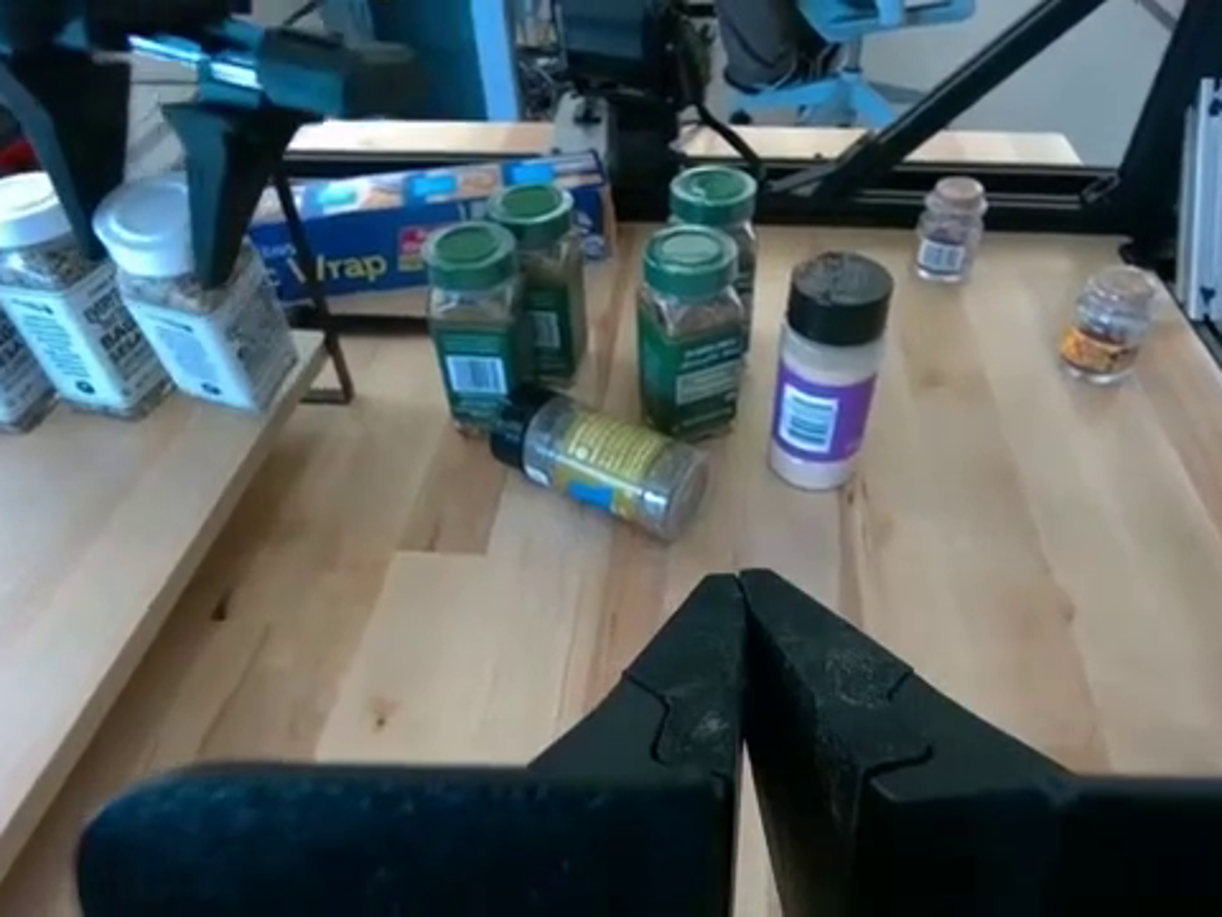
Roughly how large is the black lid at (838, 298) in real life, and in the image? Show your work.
True size ~ 4.2 cm
Edges: (789, 290), (887, 306)
Size in pixels = sqrt((887 - 789)**2 + (306 - 290)**2) = 99 px
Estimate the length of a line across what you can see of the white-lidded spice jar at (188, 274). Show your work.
True size ~ 10.8 cm
Edges: (132, 182), (268, 404)
Size in pixels = sqrt((268 - 132)**2 + (404 - 182)**2) = 260 px
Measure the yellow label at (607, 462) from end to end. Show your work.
True size ~ 4.5 cm
Edges: (561, 443), (646, 478)
Size in pixels = sqrt((646 - 561)**2 + (478 - 443)**2) = 92 px
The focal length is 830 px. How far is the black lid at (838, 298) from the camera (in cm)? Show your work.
Depth = focal length * true size / size in pixels = 830 * 4.2 / 99 = 35.2 cm
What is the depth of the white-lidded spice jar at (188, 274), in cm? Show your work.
Depth = focal length * true size / size in pixels = 830 * 10.8 / 260 = 34.5 cm
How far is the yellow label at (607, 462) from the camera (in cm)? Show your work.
Depth = focal length * true size / size in pixels = 830 * 4.5 / 92 = 40.6 cm
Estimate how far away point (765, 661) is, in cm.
8.4
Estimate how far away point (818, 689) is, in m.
0.071
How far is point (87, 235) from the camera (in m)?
0.324
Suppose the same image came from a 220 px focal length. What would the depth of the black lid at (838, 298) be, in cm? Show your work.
Depth = focal length * true size / size in pixels = 220 * 4.2 / 99 = 9.3 cm
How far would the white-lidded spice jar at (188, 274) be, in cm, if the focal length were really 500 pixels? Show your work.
Depth = focal length * true size / size in pixels = 500 * 10.8 / 260 = 20.8 cm
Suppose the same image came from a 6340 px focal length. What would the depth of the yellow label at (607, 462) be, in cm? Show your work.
Depth = focal length * true size / size in pixels = 6340 * 4.5 / 92 = 310.1 cm
